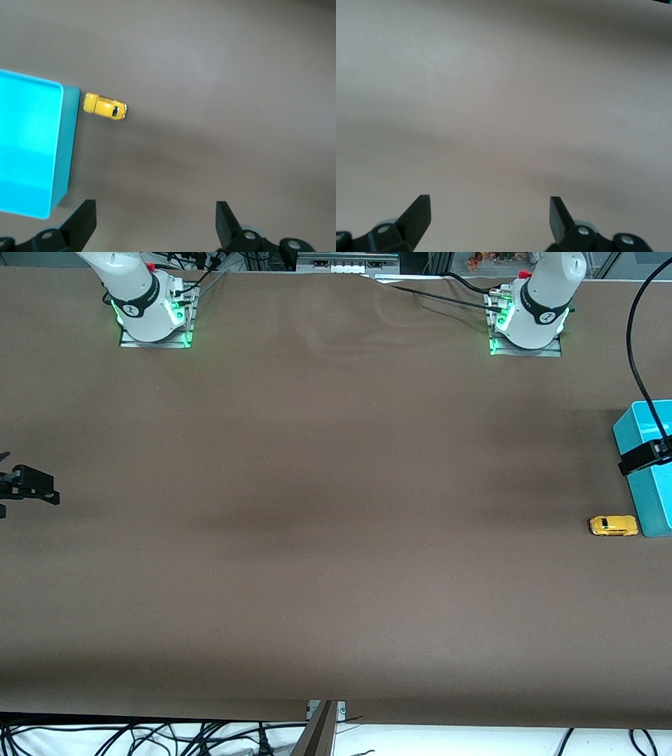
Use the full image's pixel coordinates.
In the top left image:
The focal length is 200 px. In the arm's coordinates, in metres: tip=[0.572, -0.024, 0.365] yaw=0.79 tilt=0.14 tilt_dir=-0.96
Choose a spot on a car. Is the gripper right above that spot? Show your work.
Car: pixel (105, 106)
Where the gripper would land: (169, 120)
Error right in the image ≈ -0.146 m
Error up in the image ≈ 0.042 m
Image right, in the arm's axes = (cos(yaw), sin(yaw)) = (cos(0.79), sin(0.79)) = (0.704, 0.710)
Image up, in the arm's axes = (-sin(yaw), cos(yaw)) = (-0.710, 0.704)
Move = error right × image right + error up × image up = -0.146 × (0.704, 0.710) + 0.042 × (-0.710, 0.704) = (-0.133, -0.074) m
Goal = tip + move = (0.572, -0.024) + (-0.133, -0.074) = (0.439, -0.098) m
Length of the move = √((-0.133)² + (-0.074)²) = 0.152 m
Lined up (within 0.02 m)? 0.152 ≥ 0.02, so no
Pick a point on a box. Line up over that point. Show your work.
Box: pixel (66, 147)
Where the gripper would land: (169, 120)
Error right in the image ≈ -0.248 m
Error up in the image ≈ -0.056 m
Image right, in the arm's axes = (cos(yaw), sin(yaw)) = (cos(0.79), sin(0.79)) = (0.704, 0.710)
Image up, in the arm's axes = (-sin(yaw), cos(yaw)) = (-0.710, 0.704)
Move = error right × image right + error up × image up = -0.248 × (0.704, 0.710) + (-0.056) × (-0.710, 0.704) = (-0.135, -0.216) m
Goal = tip + move = (0.572, -0.024) + (-0.135, -0.216) = (0.437, -0.240) m
Length of the move = √((-0.135)² + (-0.216)²) = 0.255 m
Lined up before moving (within 0.02 m)? 0.255 ≥ 0.02, so no
